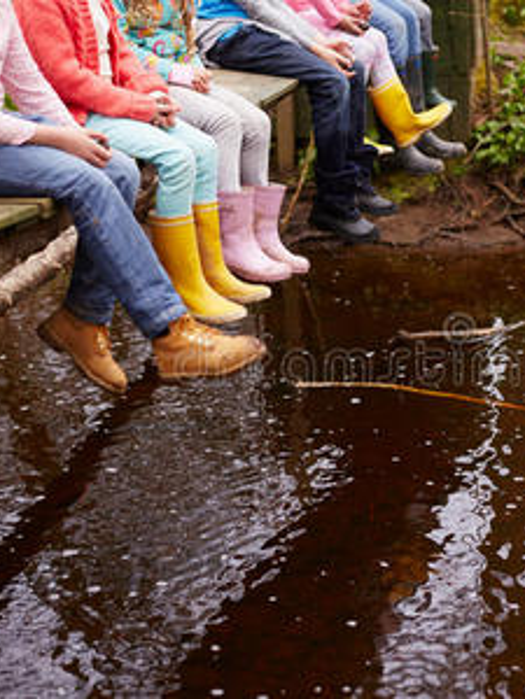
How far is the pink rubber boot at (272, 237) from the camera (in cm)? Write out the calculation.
Endpoints: (264, 185), (293, 274)
True size: about 30.9 cm
Size in the image = sqrt((293 - 264)^2 + (274 - 185)^2) = 94 px
Focal length: about 1260 px
Depth = focal length * true size / size in the image = 1260 * 30.9 / 94 = 414.2 cm
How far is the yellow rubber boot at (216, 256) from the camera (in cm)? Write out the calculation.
Endpoints: (195, 206), (255, 303)
True size: about 33.6 cm
Size in the image = sqrt((255 - 195)^2 + (303 - 206)^2) = 114 px
Depth = focal length * true size / size in the image = 1260 * 33.6 / 114 = 371.4 cm
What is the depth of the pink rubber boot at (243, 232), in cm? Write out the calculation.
Endpoints: (220, 192), (266, 284)
True size: about 32.4 cm
Size in the image = sqrt((266 - 220)^2 + (284 - 192)^2) = 103 px
Depth = focal length * true size / size in the image = 1260 * 32.4 / 103 = 396.3 cm
